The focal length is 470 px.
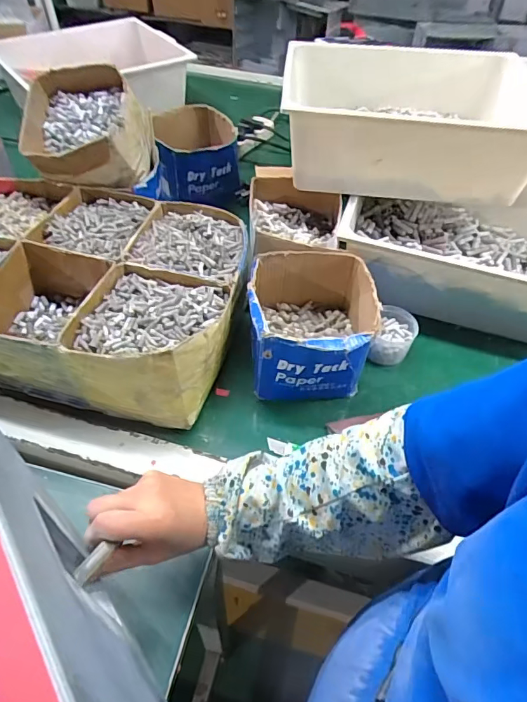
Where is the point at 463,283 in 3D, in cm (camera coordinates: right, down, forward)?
(25.5, -8.6, 59.8)

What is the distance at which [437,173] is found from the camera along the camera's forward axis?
2.025ft

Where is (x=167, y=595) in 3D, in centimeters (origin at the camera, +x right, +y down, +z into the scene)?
(-9.0, 22.9, 43.9)

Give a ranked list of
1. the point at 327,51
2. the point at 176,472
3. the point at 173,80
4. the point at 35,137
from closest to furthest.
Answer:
the point at 176,472 → the point at 35,137 → the point at 327,51 → the point at 173,80

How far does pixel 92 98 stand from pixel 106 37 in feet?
2.062

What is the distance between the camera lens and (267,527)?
38.0cm

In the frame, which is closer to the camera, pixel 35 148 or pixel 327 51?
pixel 35 148

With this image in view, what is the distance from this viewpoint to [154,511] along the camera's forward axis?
349 millimetres

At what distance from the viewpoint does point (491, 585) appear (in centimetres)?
18.7

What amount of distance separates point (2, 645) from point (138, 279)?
0.440 m

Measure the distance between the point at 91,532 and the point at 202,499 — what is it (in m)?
0.091

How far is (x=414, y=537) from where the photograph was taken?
1.145 feet

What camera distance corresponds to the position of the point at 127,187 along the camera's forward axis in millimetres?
663

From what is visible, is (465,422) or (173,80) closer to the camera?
(465,422)

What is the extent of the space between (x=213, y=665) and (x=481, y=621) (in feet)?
3.021

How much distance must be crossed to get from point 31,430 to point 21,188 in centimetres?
35.4

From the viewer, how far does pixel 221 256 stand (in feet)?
1.837

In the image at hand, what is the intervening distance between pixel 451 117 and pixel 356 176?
290 millimetres

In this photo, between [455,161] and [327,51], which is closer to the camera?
[455,161]

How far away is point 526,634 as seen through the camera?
168 mm

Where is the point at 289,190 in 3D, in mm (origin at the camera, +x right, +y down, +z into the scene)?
(37, -234, 684)

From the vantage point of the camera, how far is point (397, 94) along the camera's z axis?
30.48 inches

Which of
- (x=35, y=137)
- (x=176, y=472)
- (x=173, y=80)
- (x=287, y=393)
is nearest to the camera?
(x=176, y=472)
